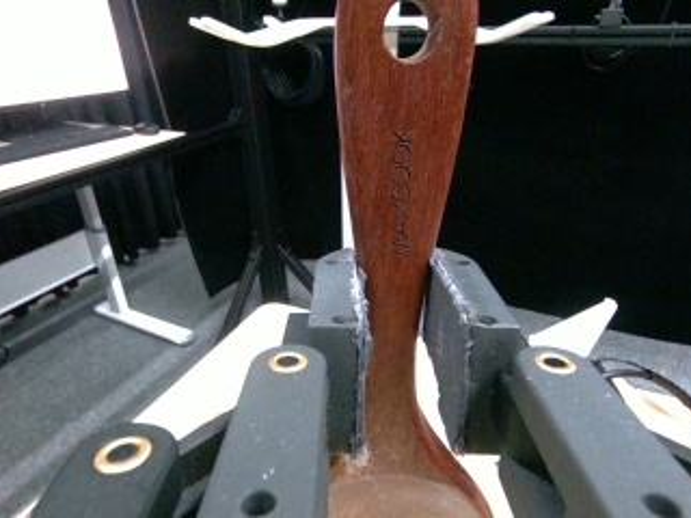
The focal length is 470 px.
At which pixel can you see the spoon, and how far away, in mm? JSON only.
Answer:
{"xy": [402, 184], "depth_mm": 88}

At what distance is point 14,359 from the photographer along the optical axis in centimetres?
168.3

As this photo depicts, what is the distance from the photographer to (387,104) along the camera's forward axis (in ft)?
0.270

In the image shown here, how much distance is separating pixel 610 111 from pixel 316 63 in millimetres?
759

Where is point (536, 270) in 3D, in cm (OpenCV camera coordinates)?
(55.2, 3.4, 134.4)

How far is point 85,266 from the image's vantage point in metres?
1.775

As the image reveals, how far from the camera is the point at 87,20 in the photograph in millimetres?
1654

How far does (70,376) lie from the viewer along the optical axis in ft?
5.222

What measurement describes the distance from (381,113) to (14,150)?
1570 mm

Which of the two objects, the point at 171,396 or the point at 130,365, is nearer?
the point at 171,396

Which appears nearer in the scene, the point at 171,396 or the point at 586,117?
the point at 171,396

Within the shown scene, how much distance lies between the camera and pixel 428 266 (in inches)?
3.75

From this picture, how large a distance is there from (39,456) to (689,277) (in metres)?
1.827

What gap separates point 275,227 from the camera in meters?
1.524

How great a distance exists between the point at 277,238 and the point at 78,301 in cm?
106.0

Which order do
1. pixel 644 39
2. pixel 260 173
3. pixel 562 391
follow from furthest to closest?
pixel 260 173 > pixel 644 39 > pixel 562 391

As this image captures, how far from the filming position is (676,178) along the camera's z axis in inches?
44.19

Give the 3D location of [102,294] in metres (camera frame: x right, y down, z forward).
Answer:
(-1.060, 0.155, 2.052)
